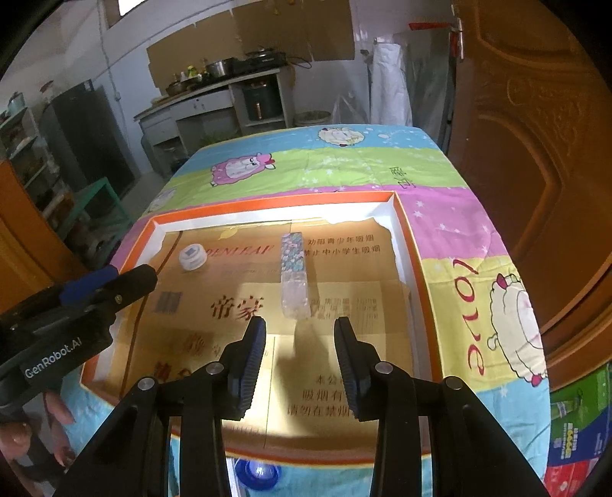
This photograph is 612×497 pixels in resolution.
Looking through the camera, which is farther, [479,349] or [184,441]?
[479,349]

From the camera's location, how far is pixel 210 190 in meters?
0.346

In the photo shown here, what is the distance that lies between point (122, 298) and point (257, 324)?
0.271ft

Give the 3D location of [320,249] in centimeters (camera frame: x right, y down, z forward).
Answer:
(1.8, -1.2, 22.5)

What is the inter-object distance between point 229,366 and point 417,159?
1.265 ft

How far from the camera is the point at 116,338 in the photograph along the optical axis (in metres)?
0.188

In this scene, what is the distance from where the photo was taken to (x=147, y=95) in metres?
1.521

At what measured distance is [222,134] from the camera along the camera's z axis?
5.500ft

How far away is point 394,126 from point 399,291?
427mm

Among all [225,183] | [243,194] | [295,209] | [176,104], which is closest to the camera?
[295,209]

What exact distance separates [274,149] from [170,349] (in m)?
0.369

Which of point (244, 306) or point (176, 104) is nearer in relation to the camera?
point (244, 306)

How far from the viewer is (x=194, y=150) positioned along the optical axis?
1638 millimetres

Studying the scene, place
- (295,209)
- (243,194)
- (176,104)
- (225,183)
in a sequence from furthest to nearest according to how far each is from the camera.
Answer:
1. (176,104)
2. (225,183)
3. (243,194)
4. (295,209)

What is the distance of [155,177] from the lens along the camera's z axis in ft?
6.810

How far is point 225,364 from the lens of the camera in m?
0.080

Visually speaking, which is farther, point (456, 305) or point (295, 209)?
point (295, 209)

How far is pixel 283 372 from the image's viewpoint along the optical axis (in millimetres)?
157

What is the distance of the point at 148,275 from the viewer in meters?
0.131

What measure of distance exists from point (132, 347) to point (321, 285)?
0.198 m

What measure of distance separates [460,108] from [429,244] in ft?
2.802

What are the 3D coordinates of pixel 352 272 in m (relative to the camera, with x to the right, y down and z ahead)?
(0.044, 0.009, 0.202)

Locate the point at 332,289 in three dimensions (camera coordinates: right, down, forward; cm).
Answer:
(2.6, 2.3, 19.3)
